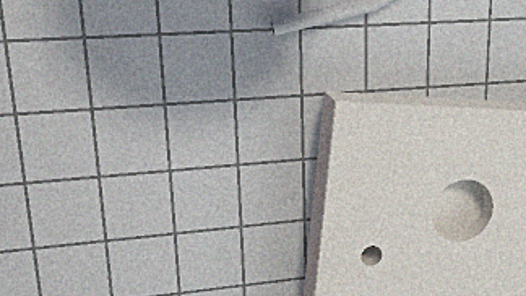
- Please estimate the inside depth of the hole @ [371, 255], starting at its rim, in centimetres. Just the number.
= 1.1
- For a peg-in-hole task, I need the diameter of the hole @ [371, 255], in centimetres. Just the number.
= 0.9
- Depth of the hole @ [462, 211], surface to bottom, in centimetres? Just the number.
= 0.8
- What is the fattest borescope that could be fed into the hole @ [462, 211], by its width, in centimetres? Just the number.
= 2.6
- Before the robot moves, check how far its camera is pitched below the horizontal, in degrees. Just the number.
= 71
